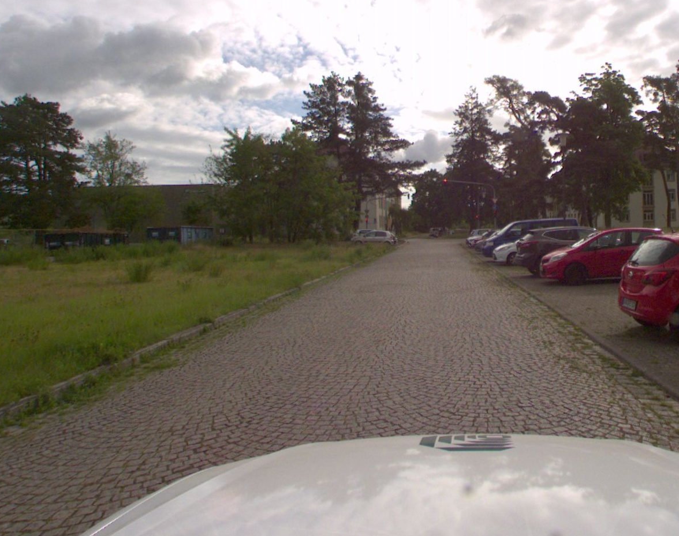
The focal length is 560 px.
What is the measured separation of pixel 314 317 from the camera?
412 inches

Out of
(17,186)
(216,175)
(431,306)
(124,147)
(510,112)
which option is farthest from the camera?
(124,147)

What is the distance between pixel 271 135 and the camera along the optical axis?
4882cm

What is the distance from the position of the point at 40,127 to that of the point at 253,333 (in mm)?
79112

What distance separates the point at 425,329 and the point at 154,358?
3694 mm

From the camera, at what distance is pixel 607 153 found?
4620cm

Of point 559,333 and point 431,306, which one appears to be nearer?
point 559,333

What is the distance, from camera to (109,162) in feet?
257

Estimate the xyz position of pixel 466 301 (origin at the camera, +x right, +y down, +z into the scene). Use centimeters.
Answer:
(270, 70, 1140)

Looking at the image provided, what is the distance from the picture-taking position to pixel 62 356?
755cm

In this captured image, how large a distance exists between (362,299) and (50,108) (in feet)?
258

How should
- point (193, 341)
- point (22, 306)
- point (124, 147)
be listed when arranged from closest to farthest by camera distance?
point (193, 341) → point (22, 306) → point (124, 147)

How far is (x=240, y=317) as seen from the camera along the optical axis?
37.9ft

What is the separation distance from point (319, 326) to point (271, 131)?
138 feet

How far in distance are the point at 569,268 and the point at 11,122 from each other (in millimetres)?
76167

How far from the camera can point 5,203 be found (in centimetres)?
7061

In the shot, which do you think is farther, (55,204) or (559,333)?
(55,204)

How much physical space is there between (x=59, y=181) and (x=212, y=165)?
3444 cm

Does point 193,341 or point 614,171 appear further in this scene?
point 614,171

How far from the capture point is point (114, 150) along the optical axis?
78.7 meters

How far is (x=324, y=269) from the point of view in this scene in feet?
71.4

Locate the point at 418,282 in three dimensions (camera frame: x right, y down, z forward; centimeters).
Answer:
(238, 41, 1605)

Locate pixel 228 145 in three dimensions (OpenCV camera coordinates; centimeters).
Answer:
(-894, -1047, 5032)
